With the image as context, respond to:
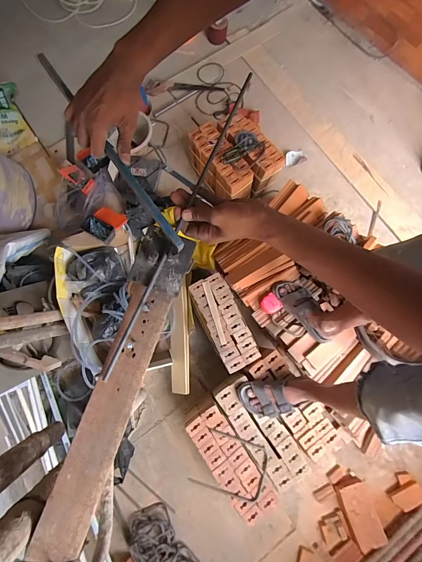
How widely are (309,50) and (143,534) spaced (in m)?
2.477

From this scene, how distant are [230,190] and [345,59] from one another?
1188 mm

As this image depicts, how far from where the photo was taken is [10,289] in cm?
112.5

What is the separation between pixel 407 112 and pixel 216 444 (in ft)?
6.112

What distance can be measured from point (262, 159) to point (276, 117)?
46.1cm

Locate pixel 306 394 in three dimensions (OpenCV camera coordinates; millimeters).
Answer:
(282, 333, 1027)

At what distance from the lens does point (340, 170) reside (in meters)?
1.566

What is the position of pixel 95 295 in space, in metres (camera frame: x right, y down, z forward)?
(-0.477, 0.043, 1.184)

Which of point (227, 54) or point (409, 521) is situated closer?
point (409, 521)

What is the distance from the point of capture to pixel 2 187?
1092 millimetres

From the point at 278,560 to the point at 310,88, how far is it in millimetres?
2125

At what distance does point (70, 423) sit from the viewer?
1103 mm

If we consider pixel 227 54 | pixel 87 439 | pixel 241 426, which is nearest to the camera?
pixel 87 439

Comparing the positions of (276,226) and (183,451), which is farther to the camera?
(183,451)

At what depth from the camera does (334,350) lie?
1.202 m

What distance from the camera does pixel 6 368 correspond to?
1032mm

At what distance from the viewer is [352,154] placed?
1.587 m

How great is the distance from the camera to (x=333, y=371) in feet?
3.952

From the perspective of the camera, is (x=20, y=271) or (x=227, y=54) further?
(x=227, y=54)

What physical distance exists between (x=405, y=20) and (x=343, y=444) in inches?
80.87

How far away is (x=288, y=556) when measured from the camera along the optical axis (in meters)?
1.266

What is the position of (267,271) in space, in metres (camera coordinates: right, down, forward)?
(0.196, -0.050, 1.144)

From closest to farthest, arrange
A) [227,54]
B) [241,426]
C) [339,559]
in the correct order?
[241,426], [339,559], [227,54]
